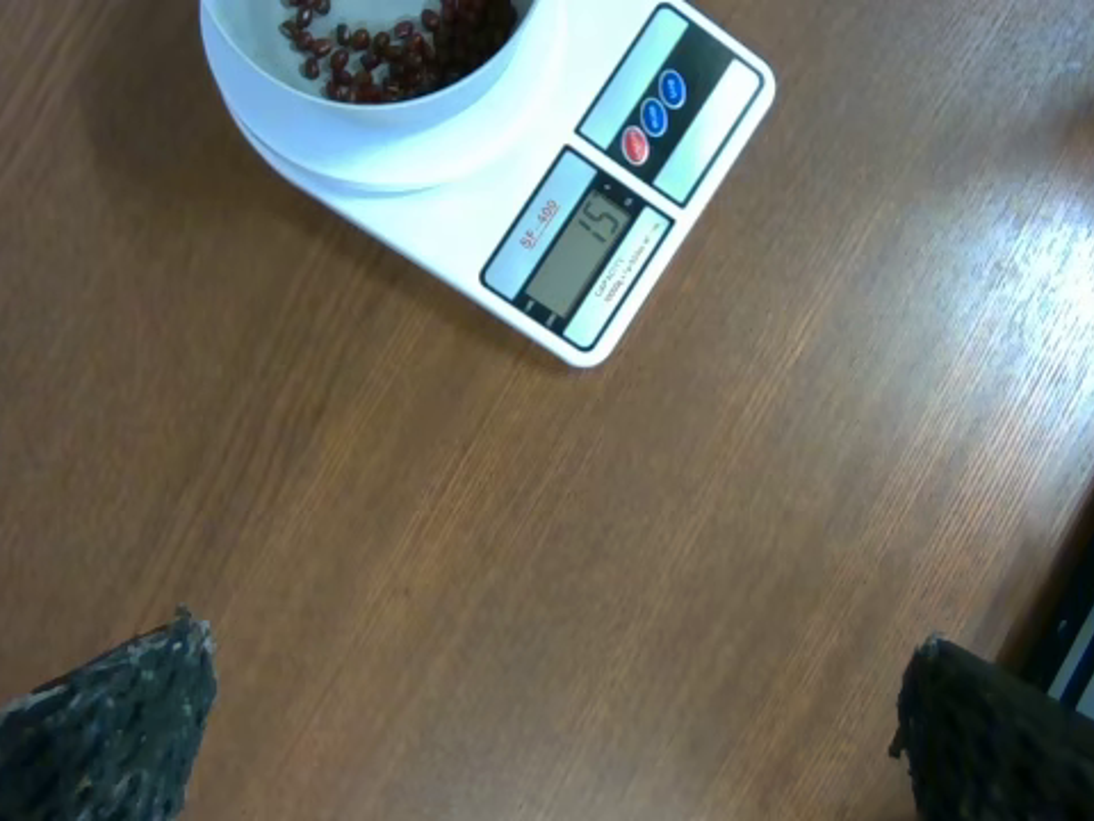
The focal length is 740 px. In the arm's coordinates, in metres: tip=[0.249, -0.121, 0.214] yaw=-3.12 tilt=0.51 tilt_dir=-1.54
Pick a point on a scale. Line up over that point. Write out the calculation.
Scale: pixel (539, 194)
Going straight down, the gripper lands at: (571, 519)
Error right in the image ≈ -0.014 m
Error up in the image ≈ 0.134 m
Image right, in the arm's axes = (cos(yaw), sin(yaw)) = (cos(-3.12), sin(-3.12)) = (-1.000, -0.022)
Image up, in the arm's axes = (-sin(yaw), cos(yaw)) = (0.022, -1.000)
Move = error right · image right + error up · image up = -0.014 · (-1.000, -0.022) + 0.134 · (0.022, -1.000) = (0.017, -0.134) m
Goal = tip + move = (0.249, -0.121) + (0.017, -0.134) = (0.266, -0.255) m
Length of the move = √(0.017² + (-0.134)²) = 0.135 m
Already lined up (within 0.02 m)? 0.135 ≥ 0.02, so no
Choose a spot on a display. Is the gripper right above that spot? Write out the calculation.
Display: pixel (600, 220)
Going straight down, the gripper lands at: (571, 519)
Error right in the image ≈ 0.012 m
Error up in the image ≈ 0.126 m
Image right, in the arm's axes = (cos(yaw), sin(yaw)) = (cos(-3.12), sin(-3.12)) = (-1.000, -0.022)
Image up, in the arm's axes = (-sin(yaw), cos(yaw)) = (0.022, -1.000)
Move = error right · image right + error up · image up = 0.012 · (-1.000, -0.022) + 0.126 · (0.022, -1.000) = (-0.009, -0.126) m
Goal = tip + move = (0.249, -0.121) + (-0.009, -0.126) = (0.240, -0.247) m
Length of the move = √((-0.009)² + (-0.126)²) = 0.126 m
Lined up (within 0.02 m)? 0.126 ≥ 0.02, so no
